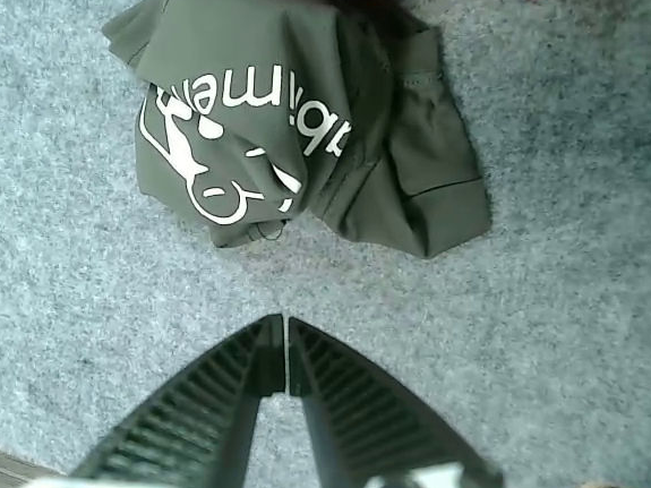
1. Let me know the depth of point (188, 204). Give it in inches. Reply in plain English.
8.7 inches.
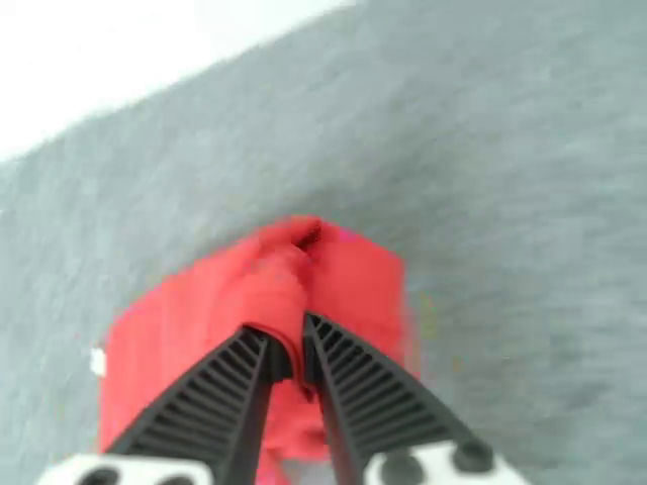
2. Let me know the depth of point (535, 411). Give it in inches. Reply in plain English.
10.7 inches.
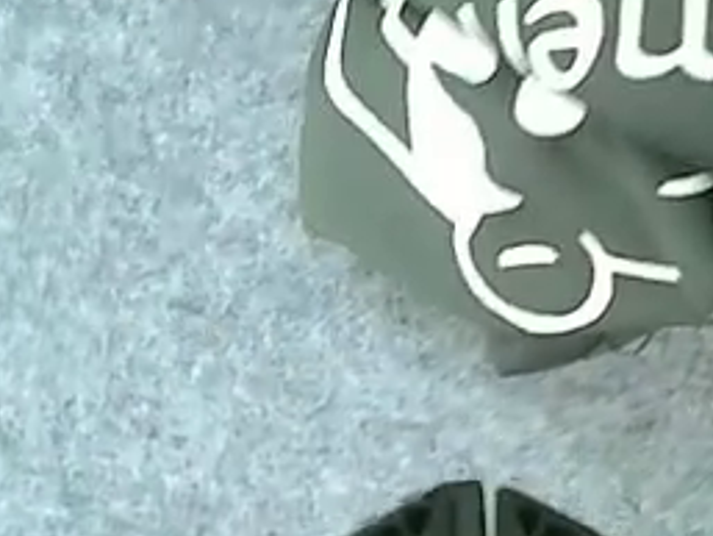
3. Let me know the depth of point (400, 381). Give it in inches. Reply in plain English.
10.9 inches.
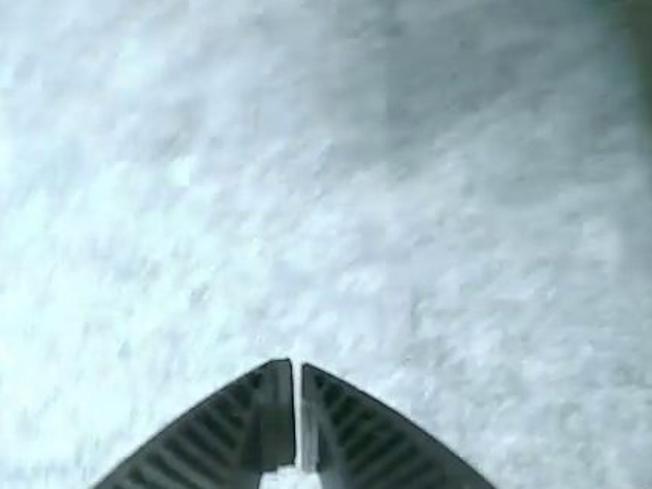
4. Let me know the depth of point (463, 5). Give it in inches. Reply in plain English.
6.6 inches.
